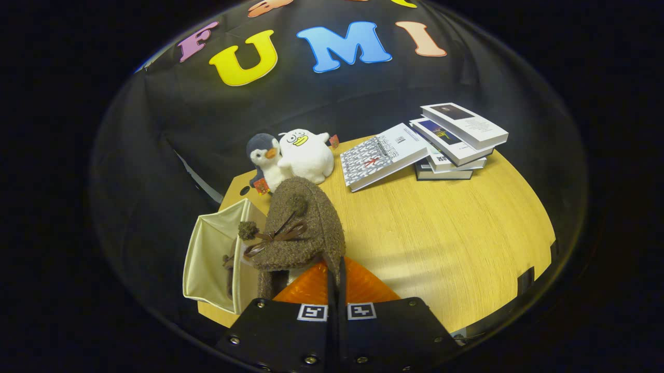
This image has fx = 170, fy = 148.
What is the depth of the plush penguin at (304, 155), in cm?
52.3
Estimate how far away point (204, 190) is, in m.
0.86
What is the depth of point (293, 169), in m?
0.49
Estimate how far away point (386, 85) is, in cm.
57.2
